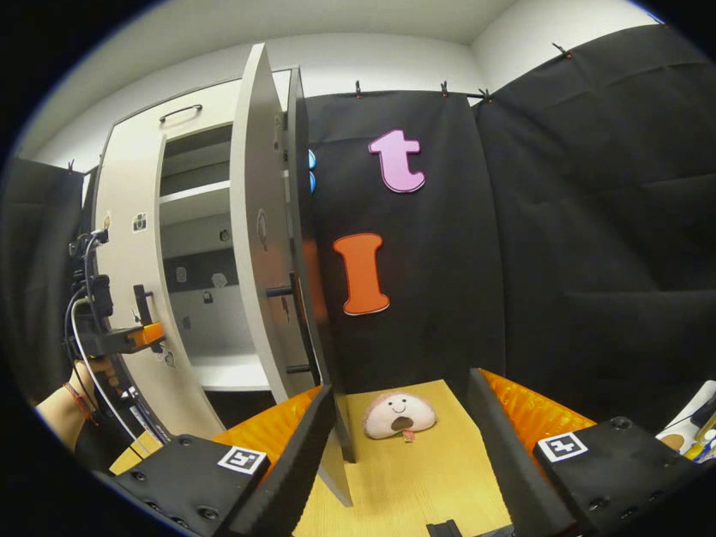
the round plush toy at (399, 414) z-depth = 0.666 m.
the point at (361, 371) depth estimate = 0.994 m.
farther from camera (the point at (261, 348) vs the point at (395, 244)) = The point at (395, 244).
the round plush toy at (399, 414) / the point at (261, 348) distance = 0.607 m.
the point at (269, 287) vs the point at (367, 183) farther = The point at (367, 183).
distance camera to the point at (374, 80) = 0.968 m.
camera-to-point at (504, 340) distance = 1.008 m.
